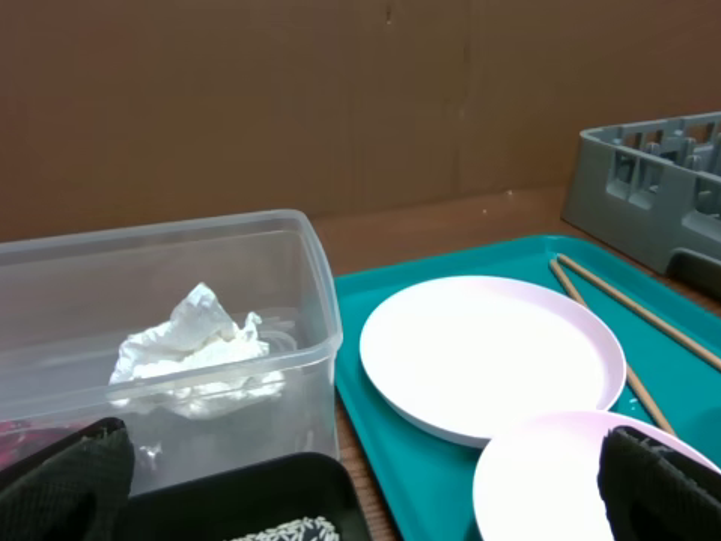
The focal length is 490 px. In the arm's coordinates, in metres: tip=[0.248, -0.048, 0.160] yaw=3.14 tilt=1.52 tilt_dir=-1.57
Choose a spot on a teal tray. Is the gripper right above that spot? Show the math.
Teal tray: pixel (422, 466)
Going straight down, the gripper lands: below the picture
Gap right in the picture ≈ 0.028 m
Gap up in the picture ≈ 0.131 m
Picture right, in the arm's axes = (cos(yaw), sin(yaw)) = (cos(3.14), sin(3.14)) = (-1.000, 0.002)
Picture up, in the arm's axes = (-sin(yaw), cos(yaw)) = (-0.002, -1.000)
Move = gap right * picture right + gap up * picture up = 0.028 * (-1.000, 0.002) + 0.131 * (-0.002, -1.000) = (-0.028, -0.131) m
New position = tip + move = (0.248, -0.048) + (-0.028, -0.131) = (0.220, -0.179) m
Length of the move = sqrt((-0.028)^2 + (-0.131)^2) = 0.134 m
Lined up (within 0.02 m)? 0.134 >= 0.02, so no
